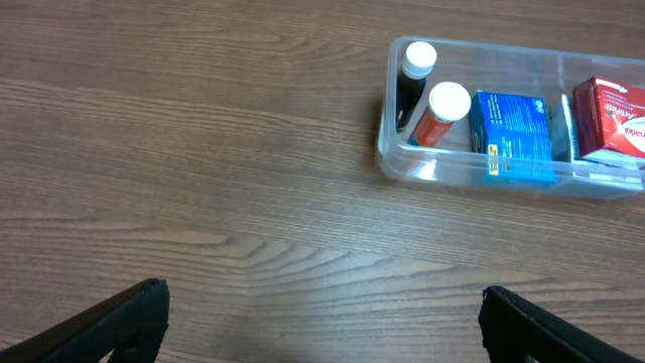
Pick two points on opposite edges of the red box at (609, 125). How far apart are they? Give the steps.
Real size ≈ 9.3 cm
Edge pixels: (609, 79), (609, 163)
Apparent size = 163 - 79 = 84 px
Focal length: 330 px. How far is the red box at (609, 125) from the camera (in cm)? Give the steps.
Depth = focal length * real size / apparent size = 330 * 9.3 / 84 = 36.5 cm
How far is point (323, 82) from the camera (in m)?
0.434
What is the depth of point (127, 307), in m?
0.076
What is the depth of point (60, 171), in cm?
38.0
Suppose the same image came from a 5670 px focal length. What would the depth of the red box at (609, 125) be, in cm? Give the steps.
Depth = focal length * real size / apparent size = 5670 * 9.3 / 84 = 627.8 cm
